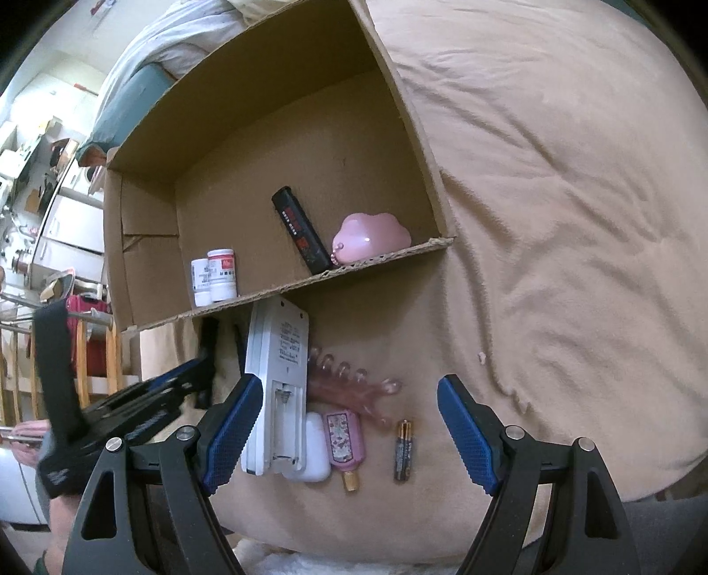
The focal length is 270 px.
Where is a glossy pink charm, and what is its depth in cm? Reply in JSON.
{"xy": [365, 236], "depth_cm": 17.7}
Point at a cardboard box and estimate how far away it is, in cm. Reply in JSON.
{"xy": [303, 104], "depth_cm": 19.7}
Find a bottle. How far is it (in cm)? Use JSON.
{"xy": [345, 444], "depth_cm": 17.0}
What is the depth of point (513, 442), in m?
0.064
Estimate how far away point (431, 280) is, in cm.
17.7
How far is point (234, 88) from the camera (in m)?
0.155
